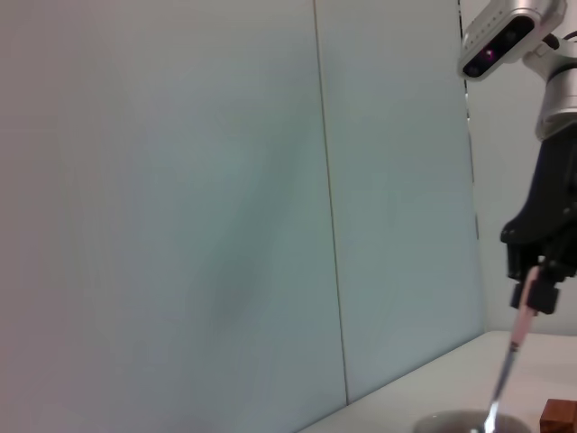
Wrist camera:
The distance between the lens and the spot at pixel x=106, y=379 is 45.2 cm.
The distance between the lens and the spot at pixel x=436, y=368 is 76.8 cm.
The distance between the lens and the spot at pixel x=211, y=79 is 54.4 cm.
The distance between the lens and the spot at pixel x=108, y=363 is 45.4 cm.
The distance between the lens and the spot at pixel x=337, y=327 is 66.1 cm.
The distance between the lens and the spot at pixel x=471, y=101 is 93.1 cm.
